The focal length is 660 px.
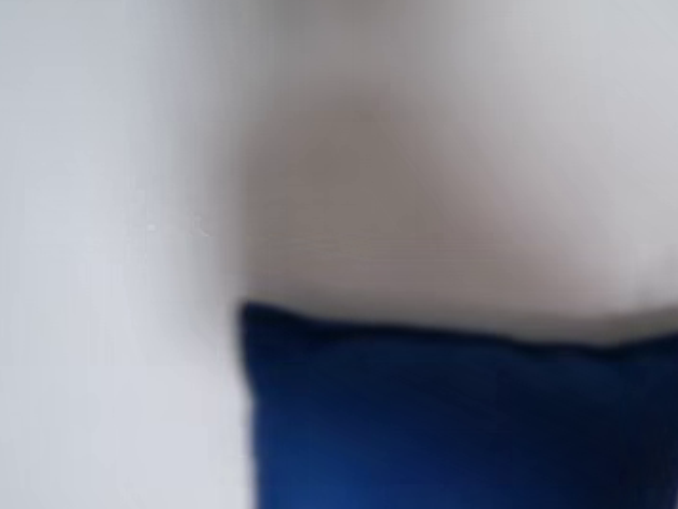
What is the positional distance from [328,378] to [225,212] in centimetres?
5.2

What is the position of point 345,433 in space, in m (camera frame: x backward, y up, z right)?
(-0.165, -0.046, 0.001)

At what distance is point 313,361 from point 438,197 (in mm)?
53

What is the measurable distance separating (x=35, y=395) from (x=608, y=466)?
0.161 meters

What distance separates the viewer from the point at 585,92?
160mm

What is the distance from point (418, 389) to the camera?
16.0 centimetres

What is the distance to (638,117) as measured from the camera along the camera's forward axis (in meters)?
0.158

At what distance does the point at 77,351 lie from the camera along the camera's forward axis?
192mm

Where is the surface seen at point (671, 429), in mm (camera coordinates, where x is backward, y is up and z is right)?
(-149, -41, 79)

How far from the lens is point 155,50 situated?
0.176m

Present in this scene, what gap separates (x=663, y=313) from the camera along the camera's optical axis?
0.536 feet

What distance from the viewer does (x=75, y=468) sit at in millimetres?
200

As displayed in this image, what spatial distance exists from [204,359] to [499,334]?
3.23 inches

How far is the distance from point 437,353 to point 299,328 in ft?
0.122

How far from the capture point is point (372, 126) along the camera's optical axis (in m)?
0.170

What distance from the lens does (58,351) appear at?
0.634ft

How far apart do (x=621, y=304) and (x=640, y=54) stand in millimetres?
59

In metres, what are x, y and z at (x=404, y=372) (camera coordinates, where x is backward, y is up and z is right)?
(-0.161, -0.029, 0.016)
